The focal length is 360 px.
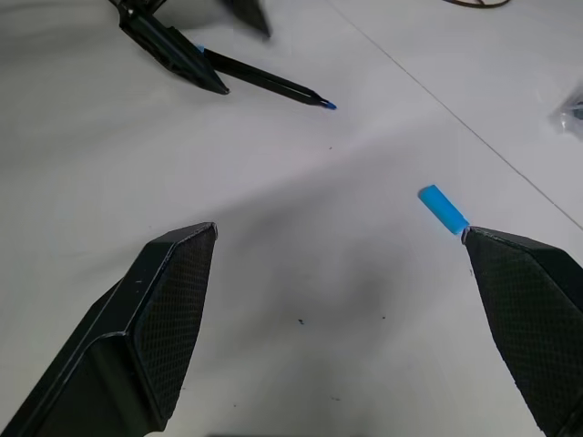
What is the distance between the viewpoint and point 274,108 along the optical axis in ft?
0.862

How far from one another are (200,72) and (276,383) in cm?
19.8

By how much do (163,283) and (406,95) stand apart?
29.5 centimetres

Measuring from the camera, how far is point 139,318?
0.060m

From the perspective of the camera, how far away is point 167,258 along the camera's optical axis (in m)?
0.072

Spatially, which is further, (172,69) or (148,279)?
(172,69)

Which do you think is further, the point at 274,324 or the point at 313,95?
the point at 313,95

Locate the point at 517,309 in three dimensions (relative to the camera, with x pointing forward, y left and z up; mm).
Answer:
(78, -50, -20)

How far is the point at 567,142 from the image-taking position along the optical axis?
31.4 cm

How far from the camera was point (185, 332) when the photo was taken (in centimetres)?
7.8

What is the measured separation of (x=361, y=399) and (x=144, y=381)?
120 millimetres

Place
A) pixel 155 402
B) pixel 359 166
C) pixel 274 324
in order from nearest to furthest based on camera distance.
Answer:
pixel 155 402 < pixel 274 324 < pixel 359 166

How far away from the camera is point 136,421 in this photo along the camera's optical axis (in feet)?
0.210

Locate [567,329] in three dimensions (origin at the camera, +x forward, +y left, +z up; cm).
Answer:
(6.4, -5.0, -2.0)

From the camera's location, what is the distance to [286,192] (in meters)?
0.222

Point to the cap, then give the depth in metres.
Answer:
[444,208], 0.237 metres

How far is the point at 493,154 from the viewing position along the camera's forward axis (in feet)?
0.940

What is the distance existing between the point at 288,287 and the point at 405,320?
0.060m
